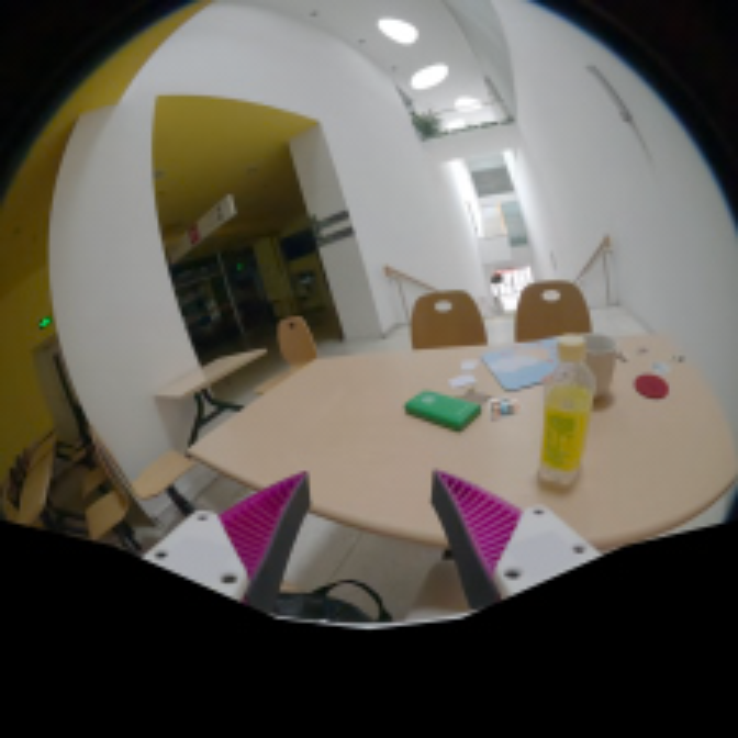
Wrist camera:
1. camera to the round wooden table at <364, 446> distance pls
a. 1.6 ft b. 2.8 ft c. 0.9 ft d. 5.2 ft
a
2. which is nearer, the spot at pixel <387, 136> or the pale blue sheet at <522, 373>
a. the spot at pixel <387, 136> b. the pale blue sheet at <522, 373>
b
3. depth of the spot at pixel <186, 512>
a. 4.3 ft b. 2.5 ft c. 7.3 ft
a
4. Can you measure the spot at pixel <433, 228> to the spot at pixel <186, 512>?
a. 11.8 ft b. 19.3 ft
b
